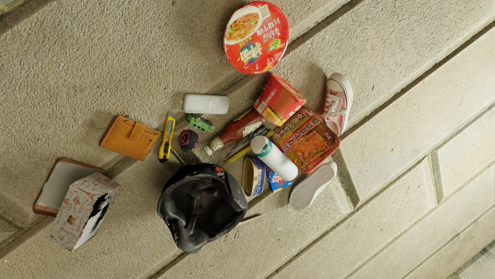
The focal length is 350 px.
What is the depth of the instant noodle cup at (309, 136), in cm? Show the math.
Edge pixels: (286, 120), (324, 161)
Actual span across the view ≈ 18.4 cm
Span in pixels = sqrt((324 - 286)^2 + (161 - 120)^2) = 56 px
Depth = focal length * actual span / span in pixels = 350 * 18.4 / 56 = 115.0 cm
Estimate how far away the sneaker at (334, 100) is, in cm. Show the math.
Edge pixels: (342, 74), (332, 130)
Actual span across the view ≈ 19.0 cm
Span in pixels = sqrt((342 - 332)^2 + (130 - 74)^2) = 57 px
Depth = focal length * actual span / span in pixels = 350 * 19.0 / 57 = 116.7 cm
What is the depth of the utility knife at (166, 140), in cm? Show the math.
Edge pixels: (171, 112), (162, 162)
Actual span across the view ≈ 14.5 cm
Span in pixels = sqrt((171 - 162)^2 + (162 - 112)^2) = 51 px
Depth = focal length * actual span / span in pixels = 350 * 14.5 / 51 = 99.5 cm
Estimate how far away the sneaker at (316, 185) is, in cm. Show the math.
Edge pixels: (335, 162), (291, 206)
Actual span across the view ≈ 23.6 cm
Span in pixels = sqrt((335 - 291)^2 + (206 - 162)^2) = 62 px
Depth = focal length * actual span / span in pixels = 350 * 23.6 / 62 = 133.2 cm
